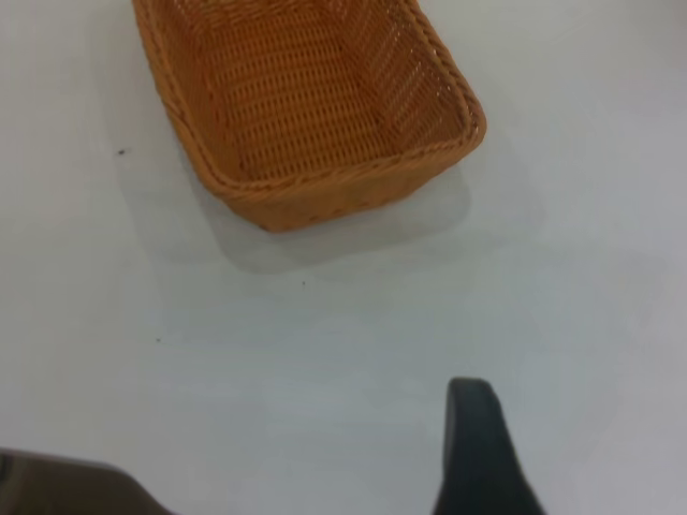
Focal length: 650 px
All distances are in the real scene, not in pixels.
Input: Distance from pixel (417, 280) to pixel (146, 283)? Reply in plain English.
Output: About 19.5 centimeters apart.
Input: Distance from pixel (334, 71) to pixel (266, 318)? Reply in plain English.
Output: About 24.0 centimeters apart.
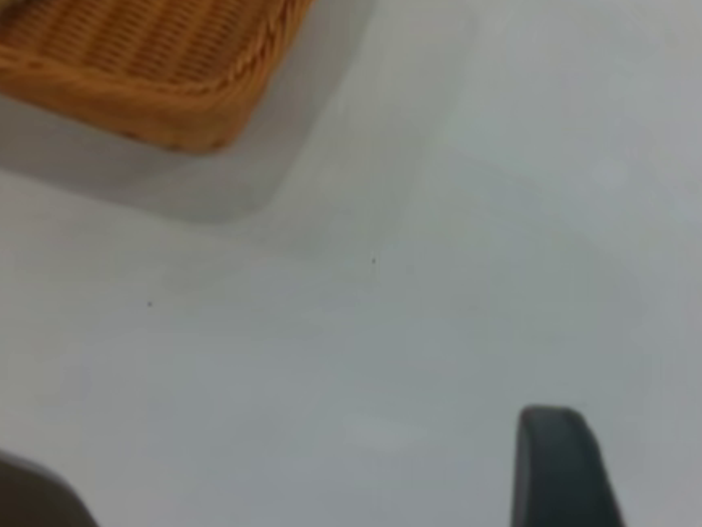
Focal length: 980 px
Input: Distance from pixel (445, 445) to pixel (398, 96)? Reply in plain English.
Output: About 19.2 centimeters apart.
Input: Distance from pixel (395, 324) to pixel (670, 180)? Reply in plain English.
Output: About 16.7 centimeters apart.
